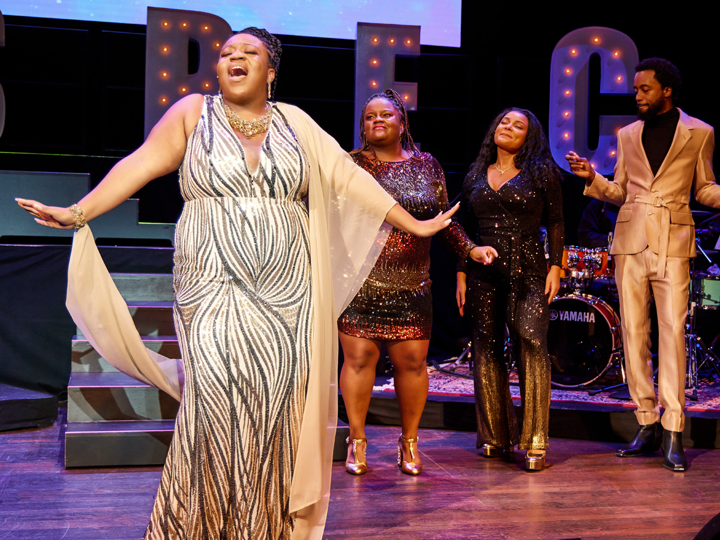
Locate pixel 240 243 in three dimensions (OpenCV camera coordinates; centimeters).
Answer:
(-36, -8, 224)

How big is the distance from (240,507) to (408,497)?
1232 millimetres

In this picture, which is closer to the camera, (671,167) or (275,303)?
(275,303)

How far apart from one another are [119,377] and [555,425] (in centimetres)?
265

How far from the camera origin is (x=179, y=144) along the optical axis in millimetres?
2336

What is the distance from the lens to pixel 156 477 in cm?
360

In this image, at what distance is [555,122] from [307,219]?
5185 mm

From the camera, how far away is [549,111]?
23.0 feet

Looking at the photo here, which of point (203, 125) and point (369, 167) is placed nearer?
point (203, 125)

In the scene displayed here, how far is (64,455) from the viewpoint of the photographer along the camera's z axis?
12.7 feet

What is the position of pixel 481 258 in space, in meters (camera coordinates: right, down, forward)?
(0.57, -0.05, 3.40)

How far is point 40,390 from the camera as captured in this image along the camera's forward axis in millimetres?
5578

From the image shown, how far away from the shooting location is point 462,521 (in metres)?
2.94

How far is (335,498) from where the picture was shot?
3259 millimetres

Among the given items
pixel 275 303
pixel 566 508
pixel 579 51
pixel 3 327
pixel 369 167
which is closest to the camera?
pixel 275 303

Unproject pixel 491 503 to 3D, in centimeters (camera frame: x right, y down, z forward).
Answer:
(57, 102, 318)

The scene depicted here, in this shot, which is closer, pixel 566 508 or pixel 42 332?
pixel 566 508

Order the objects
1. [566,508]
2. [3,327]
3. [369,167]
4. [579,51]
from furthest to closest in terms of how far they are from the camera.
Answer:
[579,51]
[3,327]
[369,167]
[566,508]

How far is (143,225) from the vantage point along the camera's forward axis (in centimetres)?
632

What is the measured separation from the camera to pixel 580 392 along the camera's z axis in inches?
229

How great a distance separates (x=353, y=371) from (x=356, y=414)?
0.22 m

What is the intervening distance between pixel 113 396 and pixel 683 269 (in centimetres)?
315

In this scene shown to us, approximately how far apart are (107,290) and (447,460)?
2202 mm
